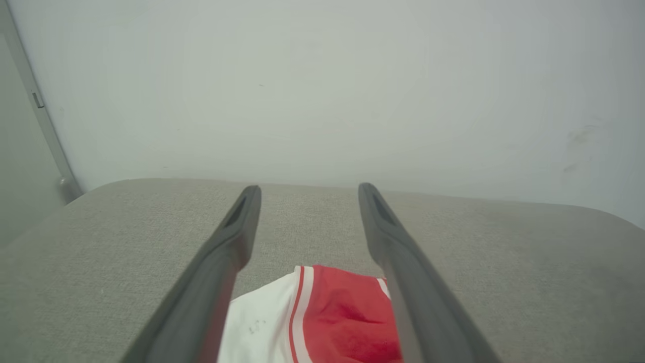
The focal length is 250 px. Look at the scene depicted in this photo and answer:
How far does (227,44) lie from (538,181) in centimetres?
89.3

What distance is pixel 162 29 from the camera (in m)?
0.513

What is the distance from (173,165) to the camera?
0.653 meters

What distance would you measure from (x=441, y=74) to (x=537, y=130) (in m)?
0.311

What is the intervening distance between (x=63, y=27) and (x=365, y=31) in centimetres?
66.2

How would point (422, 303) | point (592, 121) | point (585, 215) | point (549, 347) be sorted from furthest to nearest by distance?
1. point (592, 121)
2. point (585, 215)
3. point (549, 347)
4. point (422, 303)

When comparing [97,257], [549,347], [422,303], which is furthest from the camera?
[97,257]

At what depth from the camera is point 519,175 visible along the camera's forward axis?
67.4 centimetres

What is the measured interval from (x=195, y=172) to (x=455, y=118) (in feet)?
2.236

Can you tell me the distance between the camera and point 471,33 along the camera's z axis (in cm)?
52.0

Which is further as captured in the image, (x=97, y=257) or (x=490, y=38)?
(x=490, y=38)

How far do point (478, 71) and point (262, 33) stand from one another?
48.9 centimetres

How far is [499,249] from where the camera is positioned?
34.7cm

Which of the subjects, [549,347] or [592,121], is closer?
[549,347]

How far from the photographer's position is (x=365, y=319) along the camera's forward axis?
22.0 centimetres

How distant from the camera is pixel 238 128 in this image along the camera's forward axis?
608mm

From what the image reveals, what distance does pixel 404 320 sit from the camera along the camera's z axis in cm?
6.1

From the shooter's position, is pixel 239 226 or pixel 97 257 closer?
pixel 239 226

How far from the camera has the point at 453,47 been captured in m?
0.531

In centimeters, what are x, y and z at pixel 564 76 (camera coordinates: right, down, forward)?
(58.2, -23.3, 55.8)

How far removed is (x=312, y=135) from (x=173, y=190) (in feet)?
1.073

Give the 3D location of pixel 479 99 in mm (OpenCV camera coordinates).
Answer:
(381, -180, 581)

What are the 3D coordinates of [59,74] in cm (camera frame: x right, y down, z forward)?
(-62.0, -23.7, 55.0)
